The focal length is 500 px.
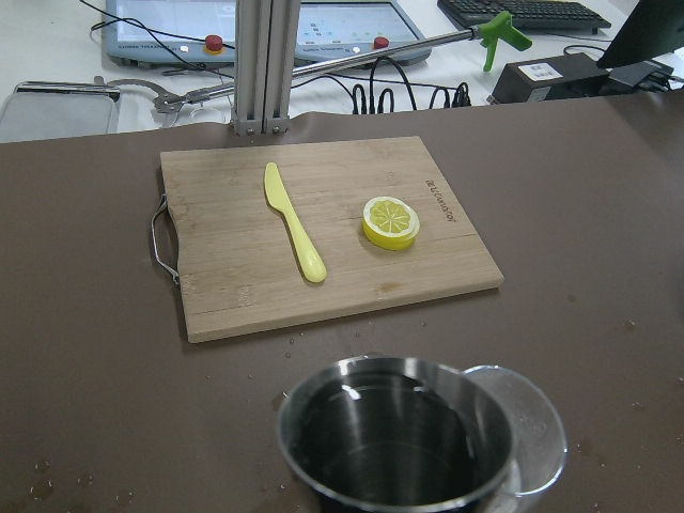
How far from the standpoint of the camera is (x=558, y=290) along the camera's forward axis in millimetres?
559

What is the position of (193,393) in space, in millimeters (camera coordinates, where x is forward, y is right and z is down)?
(412, -123, 112)

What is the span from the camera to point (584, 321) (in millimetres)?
538

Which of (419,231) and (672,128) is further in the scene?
(672,128)

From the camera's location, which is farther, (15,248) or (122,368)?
(15,248)

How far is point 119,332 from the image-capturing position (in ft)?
1.419

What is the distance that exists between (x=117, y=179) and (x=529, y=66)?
78.4 centimetres

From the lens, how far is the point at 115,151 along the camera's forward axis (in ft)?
1.858

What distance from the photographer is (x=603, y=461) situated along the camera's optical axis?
1.449 ft

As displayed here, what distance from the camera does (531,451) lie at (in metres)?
0.241

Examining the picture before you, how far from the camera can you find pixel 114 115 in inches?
28.16

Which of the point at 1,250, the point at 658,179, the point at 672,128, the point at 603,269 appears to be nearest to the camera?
the point at 1,250

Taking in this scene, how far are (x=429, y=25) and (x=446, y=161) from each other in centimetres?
62.3

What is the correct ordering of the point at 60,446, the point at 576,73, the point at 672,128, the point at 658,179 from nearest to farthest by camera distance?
the point at 60,446
the point at 658,179
the point at 672,128
the point at 576,73

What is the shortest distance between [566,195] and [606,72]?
1.660 ft

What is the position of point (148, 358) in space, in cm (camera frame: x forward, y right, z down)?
(42.4, -16.6, 8.5)

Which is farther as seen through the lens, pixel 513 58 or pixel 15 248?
pixel 513 58

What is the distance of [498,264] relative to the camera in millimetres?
566

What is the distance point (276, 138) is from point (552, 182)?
37.7 centimetres

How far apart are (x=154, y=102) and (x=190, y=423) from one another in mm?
566

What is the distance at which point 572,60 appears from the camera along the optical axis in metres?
1.003

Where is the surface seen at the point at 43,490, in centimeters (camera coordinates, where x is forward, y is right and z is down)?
(35.0, -21.2, 16.4)

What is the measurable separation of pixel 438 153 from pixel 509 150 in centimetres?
11.4
